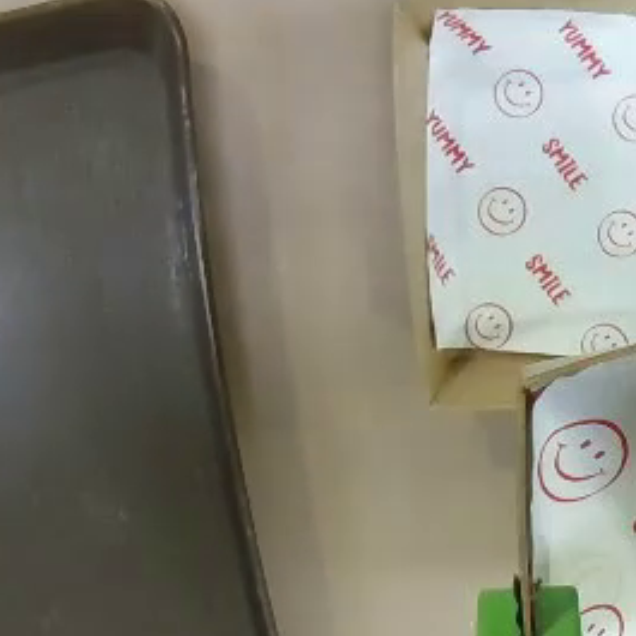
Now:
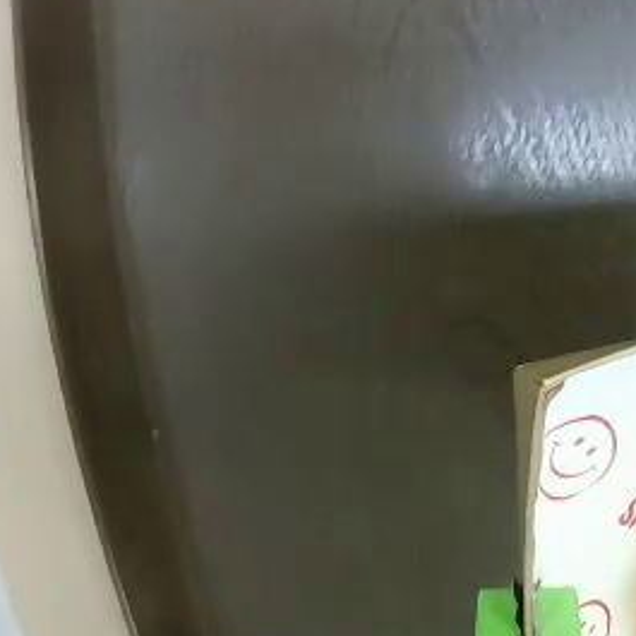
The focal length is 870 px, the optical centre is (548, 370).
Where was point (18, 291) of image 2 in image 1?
out of view
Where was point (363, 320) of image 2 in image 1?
out of view
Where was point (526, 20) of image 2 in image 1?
out of view
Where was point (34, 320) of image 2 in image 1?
out of view
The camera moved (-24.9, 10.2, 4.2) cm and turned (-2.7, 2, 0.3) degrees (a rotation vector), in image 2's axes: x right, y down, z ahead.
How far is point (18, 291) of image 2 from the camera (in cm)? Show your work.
Match in image 1: out of view, so can't triangulate
Depth ≈ 26.4 cm
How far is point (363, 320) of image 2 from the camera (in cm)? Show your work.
Match in image 1: out of view, so can't triangulate
Depth ≈ 28.2 cm
